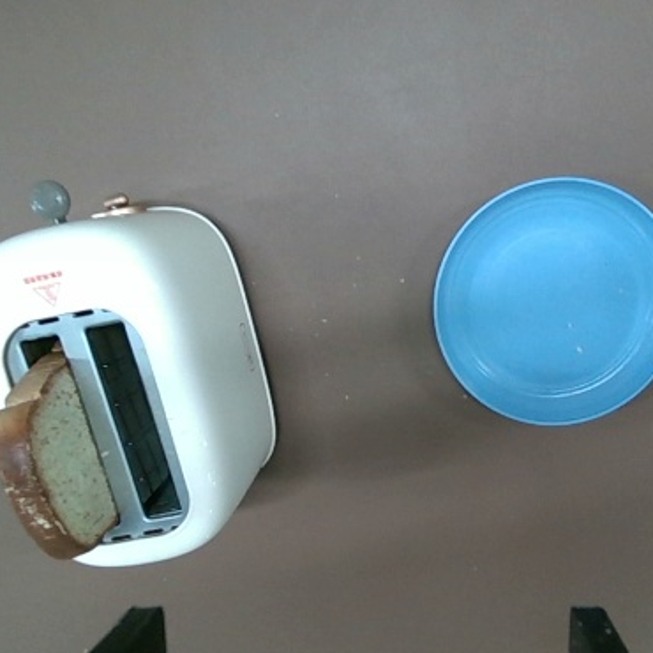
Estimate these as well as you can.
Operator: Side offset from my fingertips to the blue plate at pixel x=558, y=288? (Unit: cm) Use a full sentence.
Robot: The lateral offset of the blue plate at pixel x=558, y=288 from the gripper fingertips is 12.7 cm to the right.
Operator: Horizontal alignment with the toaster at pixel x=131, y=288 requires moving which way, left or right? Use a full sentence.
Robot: The lateral correction needed for the toaster at pixel x=131, y=288 is to the left.
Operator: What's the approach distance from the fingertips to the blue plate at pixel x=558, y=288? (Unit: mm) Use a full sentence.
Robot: Along the tool axis, the blue plate at pixel x=558, y=288 sits beyond the tool tip by 396 mm.
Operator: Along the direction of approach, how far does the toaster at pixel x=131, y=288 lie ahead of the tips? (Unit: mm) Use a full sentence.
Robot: Along the tool axis, the toaster at pixel x=131, y=288 sits beyond the tool tip by 244 mm.
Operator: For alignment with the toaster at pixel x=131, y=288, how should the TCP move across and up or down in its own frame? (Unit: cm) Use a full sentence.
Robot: The alignment correction needed for the toaster at pixel x=131, y=288 in gripper coordinates is 15.6 cm to the left and 8.4 cm up.
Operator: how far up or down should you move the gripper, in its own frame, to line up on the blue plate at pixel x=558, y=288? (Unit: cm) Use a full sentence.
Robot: The up/down move of the end effector in its own frame that lines it up with the blue plate at pixel x=558, y=288 is 8.7 cm up.
